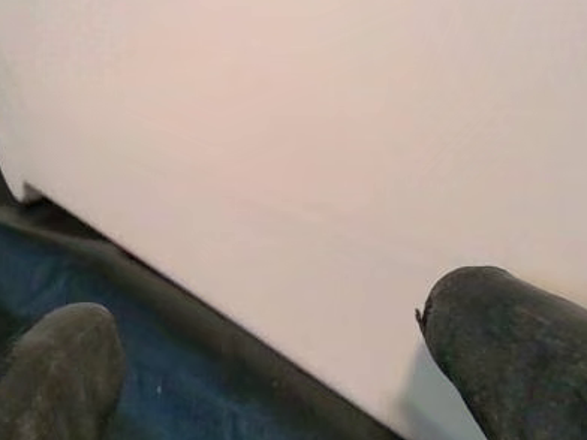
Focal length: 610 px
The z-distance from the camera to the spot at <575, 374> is 2.8 in.
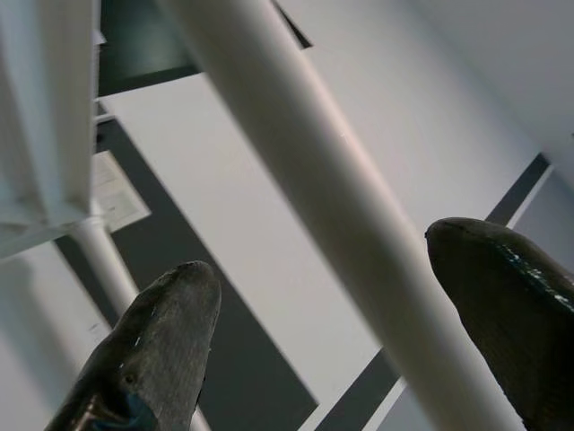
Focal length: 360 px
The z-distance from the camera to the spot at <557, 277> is 2.5 in.
